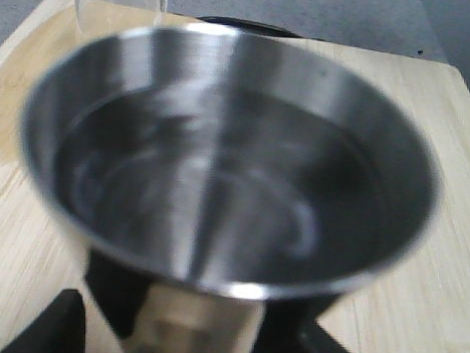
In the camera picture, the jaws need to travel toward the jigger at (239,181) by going up.
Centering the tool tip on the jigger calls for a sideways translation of 0.6 in to the right.
